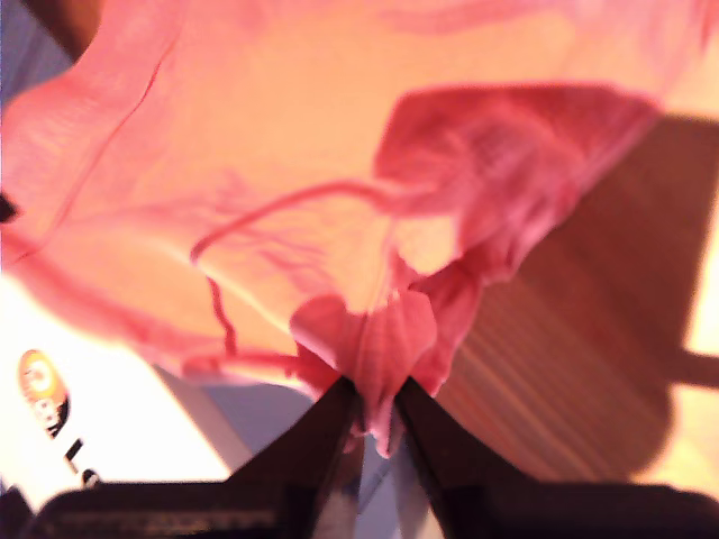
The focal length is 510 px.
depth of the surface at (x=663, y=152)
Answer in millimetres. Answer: about 164 mm
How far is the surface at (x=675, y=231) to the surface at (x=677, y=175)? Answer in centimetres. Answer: about 1.8 cm
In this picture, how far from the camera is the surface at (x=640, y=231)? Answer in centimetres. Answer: about 16.9 cm
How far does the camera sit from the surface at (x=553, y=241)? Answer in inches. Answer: about 7.1 in
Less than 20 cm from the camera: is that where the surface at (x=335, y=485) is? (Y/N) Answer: Y
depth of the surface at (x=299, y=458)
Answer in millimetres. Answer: about 85 mm
